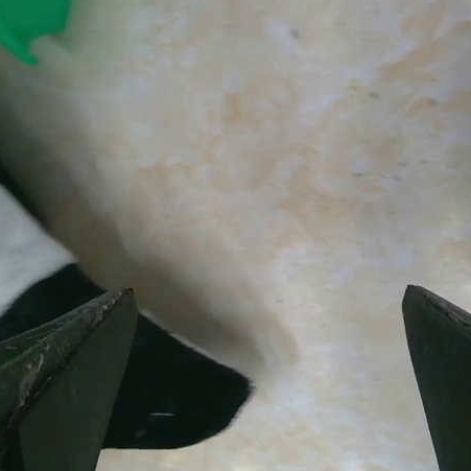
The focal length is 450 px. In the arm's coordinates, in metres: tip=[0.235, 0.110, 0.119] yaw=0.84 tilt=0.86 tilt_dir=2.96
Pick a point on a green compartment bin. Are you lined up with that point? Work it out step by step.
Green compartment bin: at (15, 6)
Where the gripper would land if lowered straight down: (378, 241)
Offset right in the image ≈ -0.228 m
Offset up in the image ≈ 0.138 m
Image right, in the arm's axes = (cos(yaw), sin(yaw)) = (cos(0.84), sin(0.84)) = (0.667, 0.745)
Image up, in the arm's axes = (-sin(yaw), cos(yaw)) = (-0.745, 0.667)
Move = offset right * image right + offset up * image up = -0.228 * (0.667, 0.745) + 0.138 * (-0.745, 0.667) = (-0.255, -0.078) m
Goal = tip + move = (0.235, 0.110) + (-0.255, -0.078) = (-0.020, 0.032) m
Distance to move = sqrt((-0.255)^2 + (-0.078)^2) = 0.267 m
Lined up (within 0.02 m)? 0.267 >= 0.02, so no
